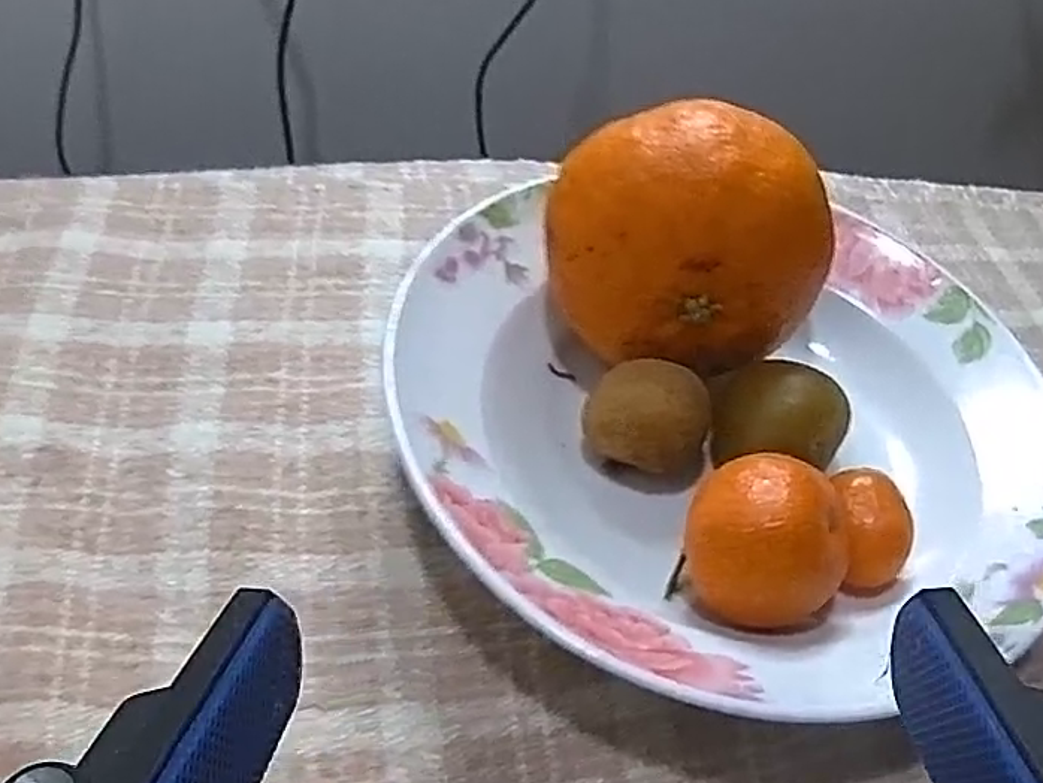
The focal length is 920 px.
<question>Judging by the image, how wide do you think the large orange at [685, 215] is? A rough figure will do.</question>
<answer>71 millimetres, roughly.</answer>
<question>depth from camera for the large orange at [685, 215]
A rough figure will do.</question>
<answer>206 millimetres from the camera.</answer>
